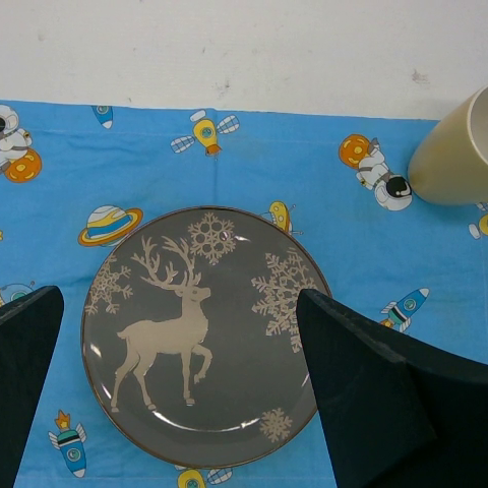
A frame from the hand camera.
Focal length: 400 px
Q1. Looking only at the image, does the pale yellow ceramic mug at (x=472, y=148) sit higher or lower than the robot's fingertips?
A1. higher

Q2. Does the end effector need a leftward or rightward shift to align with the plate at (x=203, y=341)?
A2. right

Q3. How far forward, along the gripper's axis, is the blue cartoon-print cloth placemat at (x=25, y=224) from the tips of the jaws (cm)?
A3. 16.2 centimetres

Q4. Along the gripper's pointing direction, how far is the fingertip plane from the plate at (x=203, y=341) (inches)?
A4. 2.9 inches

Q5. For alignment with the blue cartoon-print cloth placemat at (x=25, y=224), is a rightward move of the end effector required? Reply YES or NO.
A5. NO

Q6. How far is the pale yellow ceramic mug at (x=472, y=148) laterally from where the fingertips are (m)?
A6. 0.201 metres right

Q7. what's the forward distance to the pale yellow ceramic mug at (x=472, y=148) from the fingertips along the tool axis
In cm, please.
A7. 15.1 centimetres

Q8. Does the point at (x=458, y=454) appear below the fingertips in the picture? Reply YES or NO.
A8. YES

